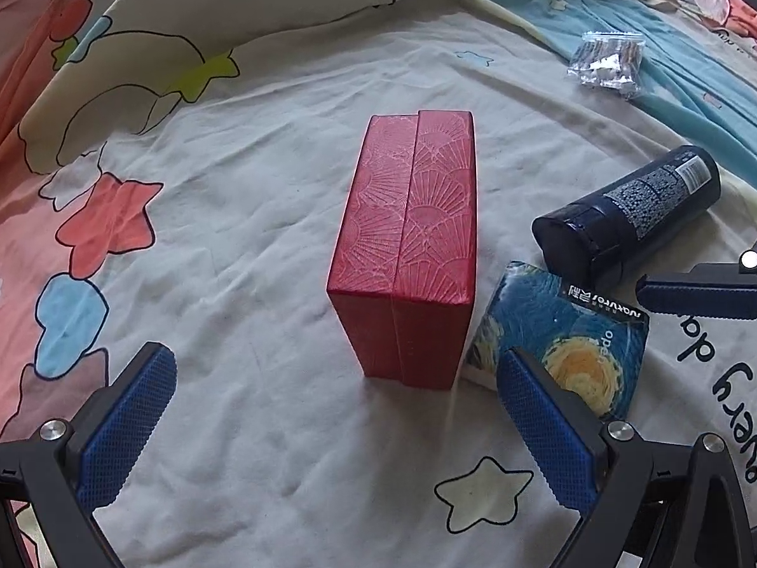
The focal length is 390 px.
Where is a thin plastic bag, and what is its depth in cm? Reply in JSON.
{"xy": [606, 60], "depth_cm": 20.4}
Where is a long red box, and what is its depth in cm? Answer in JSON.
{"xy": [402, 272], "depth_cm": 8.7}
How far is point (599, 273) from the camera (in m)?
0.12
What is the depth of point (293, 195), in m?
0.19
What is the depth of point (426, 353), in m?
0.10
